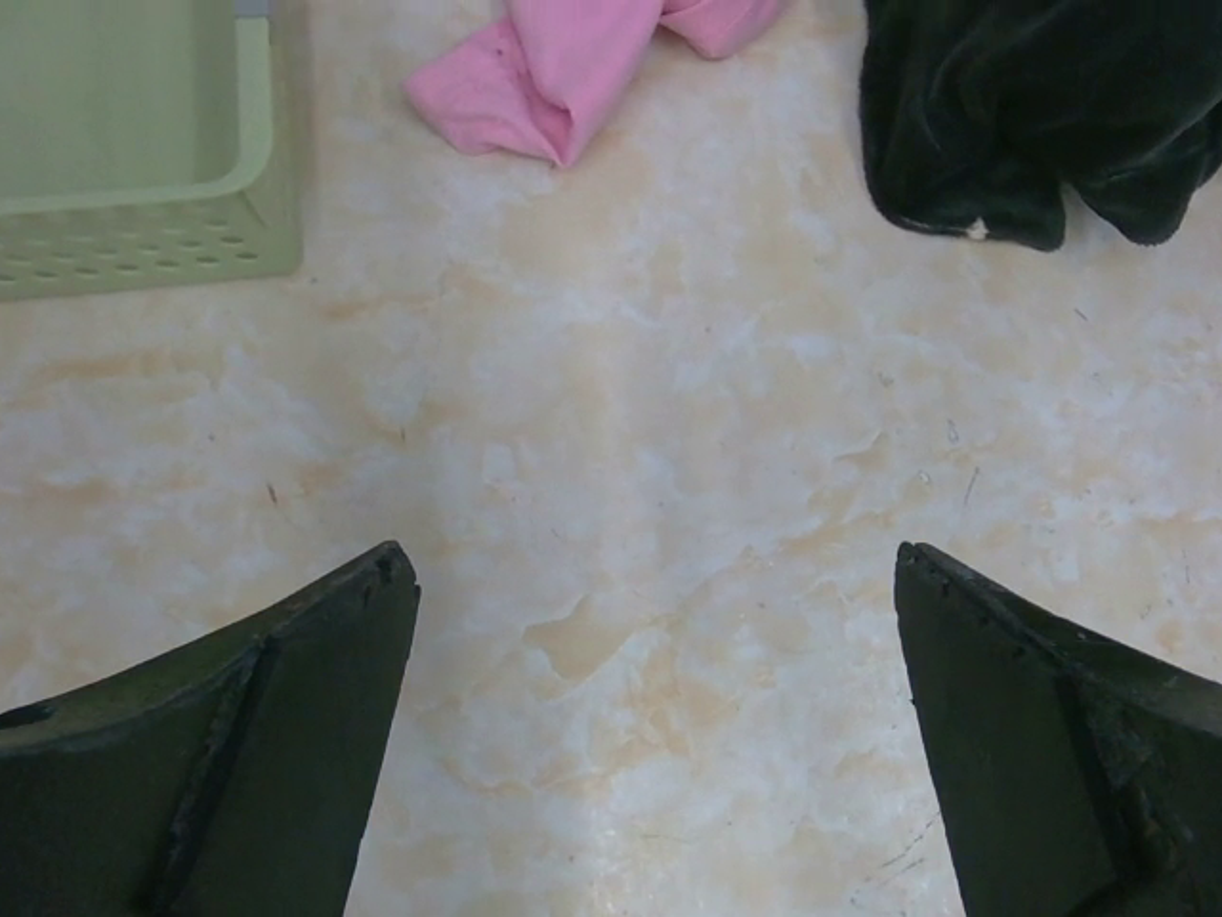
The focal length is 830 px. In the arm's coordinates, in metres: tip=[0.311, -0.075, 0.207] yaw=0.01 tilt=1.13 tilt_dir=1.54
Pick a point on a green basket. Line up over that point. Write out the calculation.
Green basket: at (63, 151)
Where the gripper would land: (611, 625)
Offset right in the image ≈ -0.235 m
Offset up in the image ≈ 0.191 m
Image right, in the arm's axes = (cos(yaw), sin(yaw)) = (cos(0.01), sin(0.01)) = (1.000, 0.010)
Image up, in the arm's axes = (-sin(yaw), cos(yaw)) = (-0.010, 1.000)
Move = offset right · image right + offset up · image up = -0.235 · (1.000, 0.010) + 0.191 · (-0.010, 1.000) = (-0.237, 0.189) m
Target = tip + move = (0.311, -0.075) + (-0.237, 0.189) = (0.074, 0.114) m
Distance to move = √((-0.237)² + 0.189²) = 0.303 m
Lined up before the move (within 0.02 m)? 0.303 ≥ 0.02, so no
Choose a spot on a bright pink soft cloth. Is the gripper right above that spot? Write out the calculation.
Bright pink soft cloth: at (518, 94)
Where the gripper would land: (611, 625)
Offset right in the image ≈ -0.046 m
Offset up in the image ≈ 0.225 m
Image right, in the arm's axes = (cos(yaw), sin(yaw)) = (cos(0.01), sin(0.01)) = (1.000, 0.010)
Image up, in the arm's axes = (-sin(yaw), cos(yaw)) = (-0.010, 1.000)
Move = offset right · image right + offset up · image up = -0.046 · (1.000, 0.010) + 0.225 · (-0.010, 1.000) = (-0.048, 0.225) m
Target = tip + move = (0.311, -0.075) + (-0.048, 0.225) = (0.263, 0.150) m
Distance to move = √((-0.048)² + 0.225²) = 0.230 m
Lined up (within 0.02 m)? 0.230 ≥ 0.02, so no
